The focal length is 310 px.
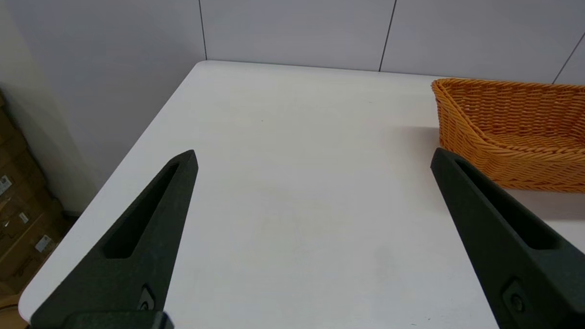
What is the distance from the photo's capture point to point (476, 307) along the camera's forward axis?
0.295 meters

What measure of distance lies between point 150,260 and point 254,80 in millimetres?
620

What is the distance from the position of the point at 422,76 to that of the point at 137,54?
67.4 cm

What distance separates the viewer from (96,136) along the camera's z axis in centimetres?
87.9

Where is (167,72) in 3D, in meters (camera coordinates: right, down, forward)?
(-0.299, -0.220, 0.754)

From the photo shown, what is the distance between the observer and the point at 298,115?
1.828 feet

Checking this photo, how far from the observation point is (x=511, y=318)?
0.252ft

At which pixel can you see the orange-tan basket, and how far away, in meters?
[519, 124], 0.531 meters

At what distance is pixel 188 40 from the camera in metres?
0.704

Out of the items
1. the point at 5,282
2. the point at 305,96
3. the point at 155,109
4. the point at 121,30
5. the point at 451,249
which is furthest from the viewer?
the point at 5,282

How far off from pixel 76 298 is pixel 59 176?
1.161m

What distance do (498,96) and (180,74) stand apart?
2.177 ft

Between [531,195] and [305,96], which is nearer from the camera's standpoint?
[531,195]

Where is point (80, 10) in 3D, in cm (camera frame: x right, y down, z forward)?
(-44.8, -32.4, 66.6)

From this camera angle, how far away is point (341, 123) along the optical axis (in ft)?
1.797

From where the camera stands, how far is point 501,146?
1.167 feet

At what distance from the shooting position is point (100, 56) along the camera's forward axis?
2.395 feet

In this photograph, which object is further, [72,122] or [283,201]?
[72,122]
